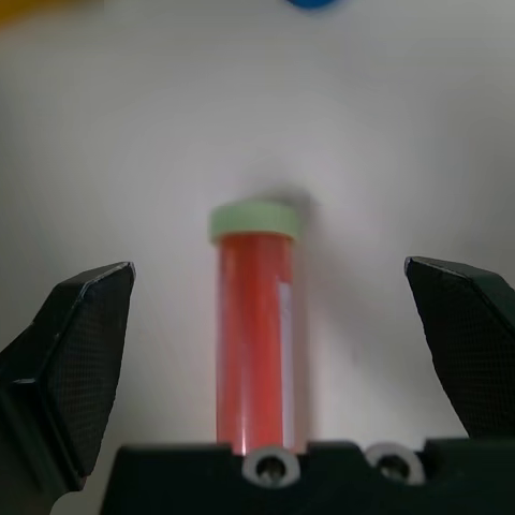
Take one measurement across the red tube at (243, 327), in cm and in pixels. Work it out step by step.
True span ≈ 2.7 cm
Opposite edges: (218, 327), (291, 327)
Apparent span = 291 - 218 = 73 px
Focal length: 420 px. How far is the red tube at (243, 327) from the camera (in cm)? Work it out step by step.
Distance = focal length * true span / apparent span = 420 * 2.7 / 73 = 15.5 cm
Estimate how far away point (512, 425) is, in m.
0.065
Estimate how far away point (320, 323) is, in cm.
16.0
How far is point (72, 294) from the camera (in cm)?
7.5
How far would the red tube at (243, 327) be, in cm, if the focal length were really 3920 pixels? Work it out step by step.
Distance = focal length * true span / apparent span = 3920 * 2.7 / 73 = 145.0 cm
